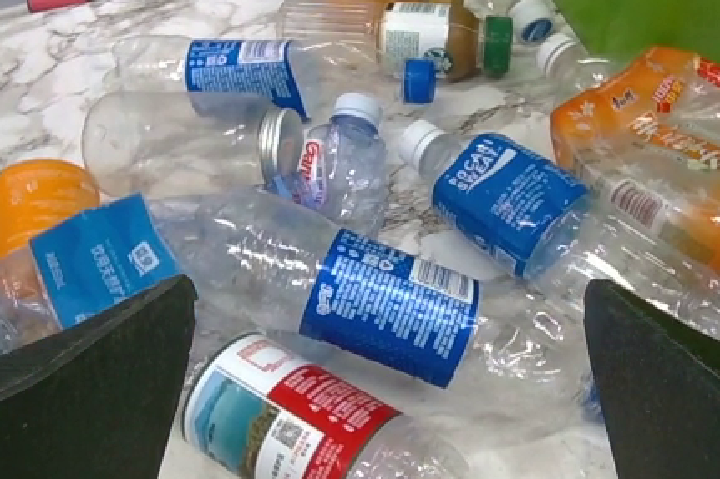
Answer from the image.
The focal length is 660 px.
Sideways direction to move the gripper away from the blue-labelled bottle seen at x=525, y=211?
left
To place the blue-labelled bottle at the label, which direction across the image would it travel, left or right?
left
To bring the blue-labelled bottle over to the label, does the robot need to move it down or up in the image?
down
